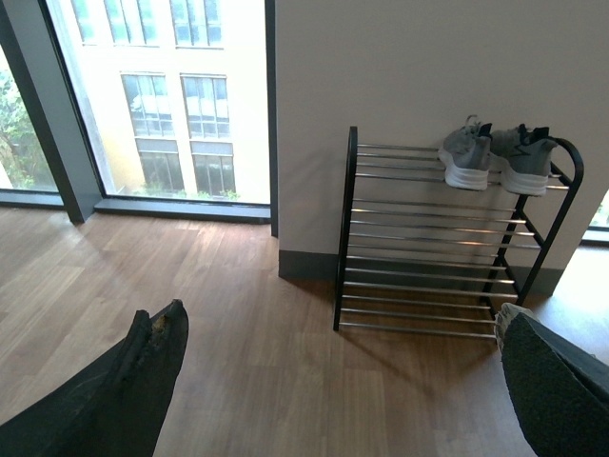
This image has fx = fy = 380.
Question: Which is farther from the spot the photo was taken from, the spot at pixel 186,108 or the spot at pixel 482,257?
Answer: the spot at pixel 186,108

Question: How far back from the lens is the spot at pixel 127,417? Round it. Don't use digits.
Answer: three inches

Question: Please compare the spot at pixel 284,294 and the spot at pixel 118,404 and say which is nearer to the camera.
Answer: the spot at pixel 118,404

